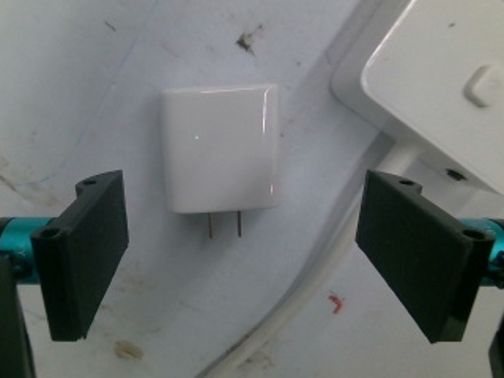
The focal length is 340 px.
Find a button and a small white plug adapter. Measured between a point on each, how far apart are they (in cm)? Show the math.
Button: pixel (485, 85), depth ≈ 12.3 cm
Small white plug adapter: pixel (221, 147), depth ≈ 14.3 cm
Offset across the image ≈ 9.7 cm
Depth offset = 14.3 - 12.3 = 2.0 cm
Total distance = √(offset across the image² + depth offset²) = √(9.7² + 2.0²) = 9.9 cm
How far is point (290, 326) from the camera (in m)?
0.179
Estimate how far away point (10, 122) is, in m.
0.153
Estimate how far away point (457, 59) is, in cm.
12.2
